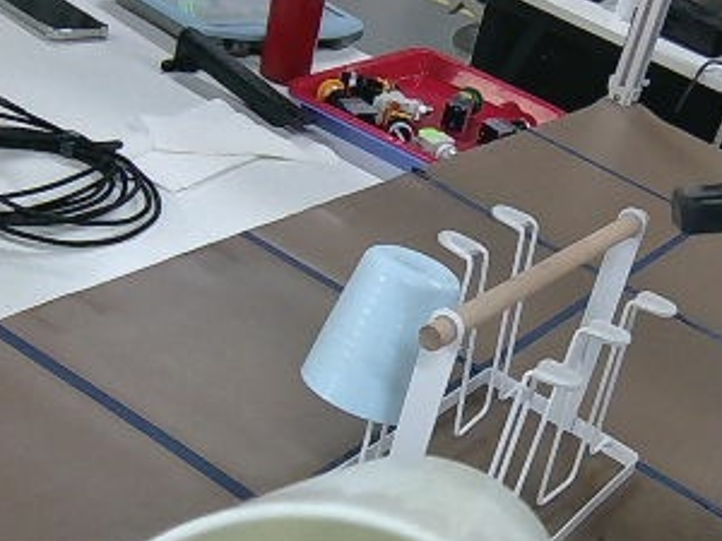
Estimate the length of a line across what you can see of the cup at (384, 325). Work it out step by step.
Physical size ~ 9.6 cm
Opposite edges: (342, 406), (422, 253)
Size in the image = sqrt((422 - 342)**2 + (406 - 253)**2) = 173 px
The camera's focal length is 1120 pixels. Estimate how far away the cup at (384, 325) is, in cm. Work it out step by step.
Distance = focal length * physical size / size in the image = 1120 * 9.6 / 173 = 62.2 cm
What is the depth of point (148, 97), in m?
1.241
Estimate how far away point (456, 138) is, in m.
1.375
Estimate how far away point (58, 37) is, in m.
1.297
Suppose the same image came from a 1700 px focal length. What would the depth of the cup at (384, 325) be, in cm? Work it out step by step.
Distance = focal length * physical size / size in the image = 1700 * 9.6 / 173 = 94.3 cm
